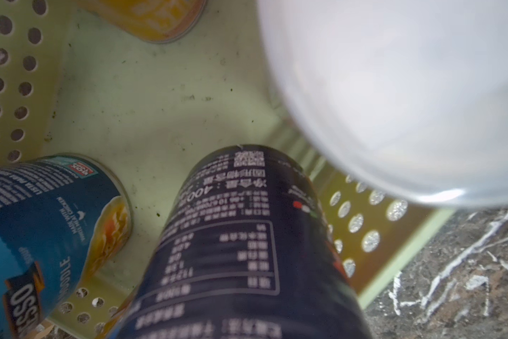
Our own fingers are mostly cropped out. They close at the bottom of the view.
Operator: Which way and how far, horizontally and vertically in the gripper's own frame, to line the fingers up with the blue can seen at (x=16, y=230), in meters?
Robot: left by 0.101 metres / up by 0.029 metres
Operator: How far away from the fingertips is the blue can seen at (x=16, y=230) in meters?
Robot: 0.109 metres
